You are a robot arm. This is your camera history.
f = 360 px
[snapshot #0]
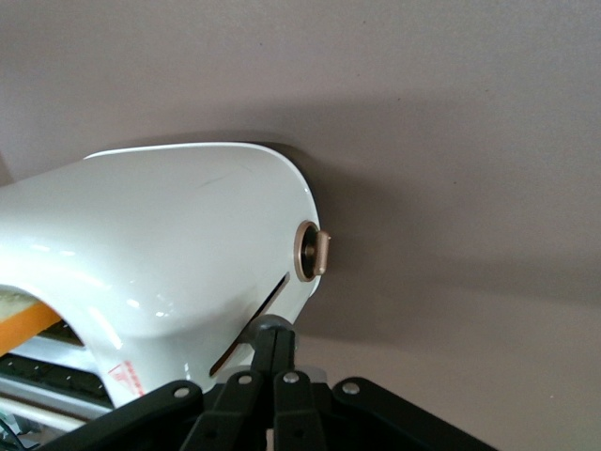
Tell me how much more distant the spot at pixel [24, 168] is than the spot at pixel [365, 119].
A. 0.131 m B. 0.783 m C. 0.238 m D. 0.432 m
A.
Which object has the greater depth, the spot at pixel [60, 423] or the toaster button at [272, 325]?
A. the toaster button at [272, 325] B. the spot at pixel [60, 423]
B.
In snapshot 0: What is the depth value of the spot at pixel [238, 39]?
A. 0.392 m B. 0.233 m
B.
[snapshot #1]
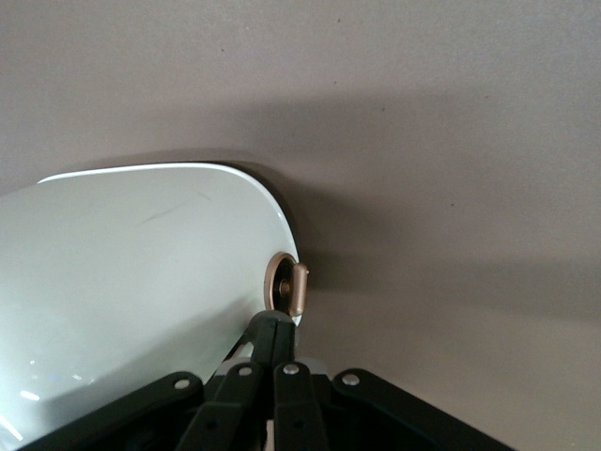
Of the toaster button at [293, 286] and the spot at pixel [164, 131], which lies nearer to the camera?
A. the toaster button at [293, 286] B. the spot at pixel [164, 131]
A.
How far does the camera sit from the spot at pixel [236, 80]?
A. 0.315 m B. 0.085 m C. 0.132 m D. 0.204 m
D.
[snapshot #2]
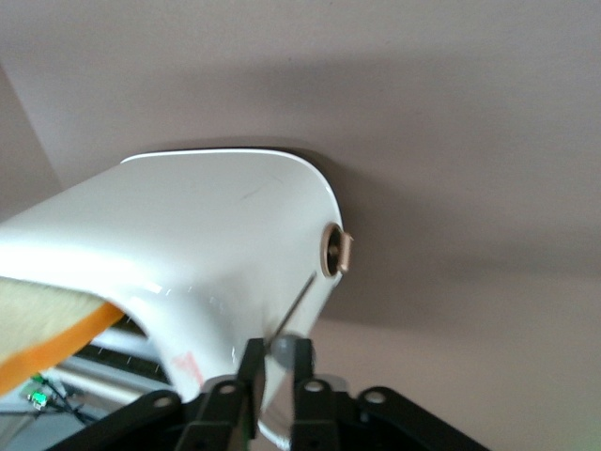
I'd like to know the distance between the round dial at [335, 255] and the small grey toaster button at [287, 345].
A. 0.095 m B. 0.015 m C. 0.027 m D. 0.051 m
A.
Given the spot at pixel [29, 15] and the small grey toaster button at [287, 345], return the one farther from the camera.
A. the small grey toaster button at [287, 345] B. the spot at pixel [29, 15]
B.
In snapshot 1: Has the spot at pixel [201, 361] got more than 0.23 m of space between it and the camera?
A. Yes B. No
B.
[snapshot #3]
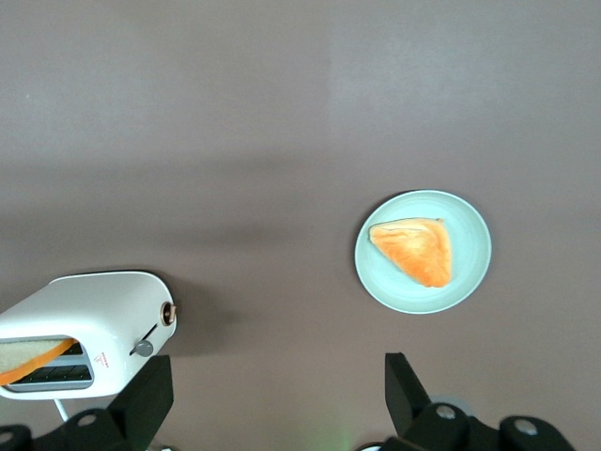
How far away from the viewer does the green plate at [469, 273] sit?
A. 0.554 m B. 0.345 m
A.
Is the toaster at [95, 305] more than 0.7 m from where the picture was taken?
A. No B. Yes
A.
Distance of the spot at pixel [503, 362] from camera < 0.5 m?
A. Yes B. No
B.
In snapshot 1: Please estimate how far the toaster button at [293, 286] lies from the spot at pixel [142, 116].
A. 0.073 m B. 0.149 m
B.
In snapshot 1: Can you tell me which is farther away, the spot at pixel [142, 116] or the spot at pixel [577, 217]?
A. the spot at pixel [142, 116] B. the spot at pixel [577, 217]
A.
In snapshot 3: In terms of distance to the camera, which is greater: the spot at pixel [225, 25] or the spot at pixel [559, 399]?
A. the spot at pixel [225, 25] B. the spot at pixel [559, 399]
B.
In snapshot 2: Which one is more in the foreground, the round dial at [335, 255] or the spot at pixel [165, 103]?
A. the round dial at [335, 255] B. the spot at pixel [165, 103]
A.
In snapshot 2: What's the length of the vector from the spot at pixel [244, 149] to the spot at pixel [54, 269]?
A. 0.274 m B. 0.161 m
B.
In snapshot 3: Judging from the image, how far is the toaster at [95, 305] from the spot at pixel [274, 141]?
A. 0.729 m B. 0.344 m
B.
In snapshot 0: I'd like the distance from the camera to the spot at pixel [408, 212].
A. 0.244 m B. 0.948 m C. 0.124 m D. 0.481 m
A.
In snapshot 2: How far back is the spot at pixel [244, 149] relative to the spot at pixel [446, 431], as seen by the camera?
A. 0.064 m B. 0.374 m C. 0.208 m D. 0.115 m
C.
